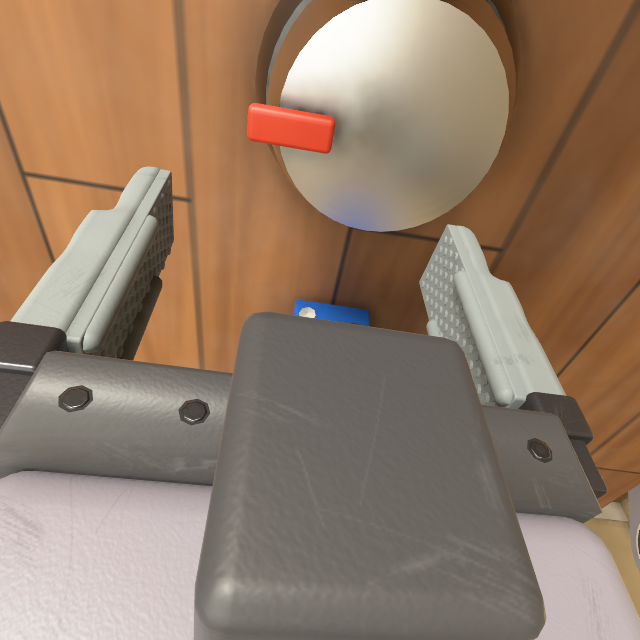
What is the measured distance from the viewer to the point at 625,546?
6.420 feet

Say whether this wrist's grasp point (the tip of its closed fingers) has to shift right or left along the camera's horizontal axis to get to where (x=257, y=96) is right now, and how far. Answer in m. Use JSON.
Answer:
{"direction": "left", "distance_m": 0.023}

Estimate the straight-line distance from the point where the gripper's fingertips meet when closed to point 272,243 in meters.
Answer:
0.102

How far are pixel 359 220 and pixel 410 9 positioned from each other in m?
0.075

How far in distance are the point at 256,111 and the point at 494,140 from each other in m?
0.088

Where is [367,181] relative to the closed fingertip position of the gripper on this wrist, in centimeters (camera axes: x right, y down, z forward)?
(2.3, -2.3, 1.4)

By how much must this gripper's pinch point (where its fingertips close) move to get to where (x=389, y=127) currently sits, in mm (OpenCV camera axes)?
(29, -37, -1)

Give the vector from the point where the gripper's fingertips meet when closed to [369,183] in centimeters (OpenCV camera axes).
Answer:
(2.4, -2.2, 1.5)

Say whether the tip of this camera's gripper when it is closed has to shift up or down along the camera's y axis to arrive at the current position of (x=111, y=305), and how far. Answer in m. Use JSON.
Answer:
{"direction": "down", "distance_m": 0.029}

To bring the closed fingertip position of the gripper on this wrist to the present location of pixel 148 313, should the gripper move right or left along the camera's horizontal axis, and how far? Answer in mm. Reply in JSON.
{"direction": "left", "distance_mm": 46}

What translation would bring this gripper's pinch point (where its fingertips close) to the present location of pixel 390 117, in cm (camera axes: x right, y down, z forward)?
(2.9, -4.0, -0.4)

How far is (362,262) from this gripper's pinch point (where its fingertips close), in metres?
0.109

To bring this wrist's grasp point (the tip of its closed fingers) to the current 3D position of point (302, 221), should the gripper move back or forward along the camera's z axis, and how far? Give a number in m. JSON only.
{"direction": "forward", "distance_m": 0.087}

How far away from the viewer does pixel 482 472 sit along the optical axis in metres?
0.046

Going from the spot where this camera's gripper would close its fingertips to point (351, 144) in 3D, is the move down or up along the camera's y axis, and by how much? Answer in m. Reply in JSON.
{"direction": "up", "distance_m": 0.033}

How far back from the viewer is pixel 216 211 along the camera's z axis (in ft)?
0.788

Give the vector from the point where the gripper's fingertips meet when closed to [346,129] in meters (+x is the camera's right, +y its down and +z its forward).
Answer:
(0.014, -0.037, 0.000)

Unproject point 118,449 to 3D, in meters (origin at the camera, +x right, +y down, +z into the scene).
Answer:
(-0.029, 0.019, 0.061)

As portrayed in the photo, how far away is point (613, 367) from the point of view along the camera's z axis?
0.314 m

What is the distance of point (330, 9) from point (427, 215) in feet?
0.271
